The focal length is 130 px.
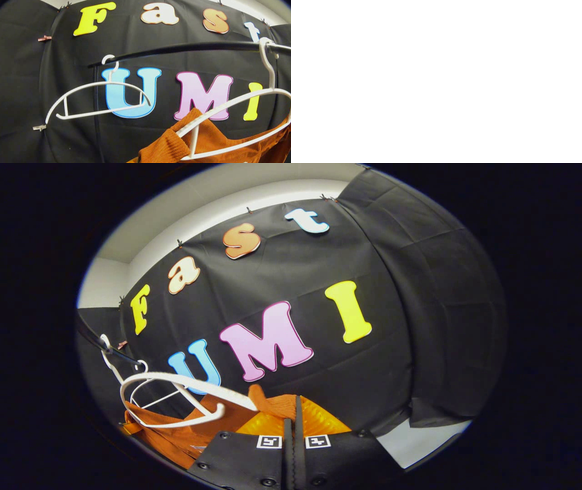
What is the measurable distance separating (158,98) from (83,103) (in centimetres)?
46.2

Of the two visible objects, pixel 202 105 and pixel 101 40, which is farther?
pixel 101 40

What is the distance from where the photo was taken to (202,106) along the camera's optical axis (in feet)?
2.033

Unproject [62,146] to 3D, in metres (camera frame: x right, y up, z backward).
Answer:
(-0.653, -0.543, -0.665)

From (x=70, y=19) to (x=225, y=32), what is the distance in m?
1.141

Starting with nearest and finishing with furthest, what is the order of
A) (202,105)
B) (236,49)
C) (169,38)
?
(236,49) → (202,105) → (169,38)

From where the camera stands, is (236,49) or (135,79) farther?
(135,79)

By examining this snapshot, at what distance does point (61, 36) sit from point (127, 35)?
522mm

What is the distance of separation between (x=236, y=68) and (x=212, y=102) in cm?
31.4

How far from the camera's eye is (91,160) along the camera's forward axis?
2.222 feet

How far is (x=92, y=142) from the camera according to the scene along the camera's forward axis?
685 millimetres

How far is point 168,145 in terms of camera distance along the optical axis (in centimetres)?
11.0

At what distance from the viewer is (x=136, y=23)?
72.3cm

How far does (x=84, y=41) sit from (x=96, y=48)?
12.4 cm

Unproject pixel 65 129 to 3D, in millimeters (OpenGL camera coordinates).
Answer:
(-578, -363, -680)

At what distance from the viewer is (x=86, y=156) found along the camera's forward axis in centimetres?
67.7

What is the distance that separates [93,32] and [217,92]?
0.877 meters

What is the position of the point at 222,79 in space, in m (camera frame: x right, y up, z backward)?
(0.450, 0.032, -0.624)

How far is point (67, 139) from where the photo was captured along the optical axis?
676mm

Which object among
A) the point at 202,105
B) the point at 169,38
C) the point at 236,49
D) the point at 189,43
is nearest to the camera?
the point at 236,49

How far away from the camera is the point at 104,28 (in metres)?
0.724

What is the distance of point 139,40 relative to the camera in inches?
28.05

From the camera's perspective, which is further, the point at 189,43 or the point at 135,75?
the point at 135,75
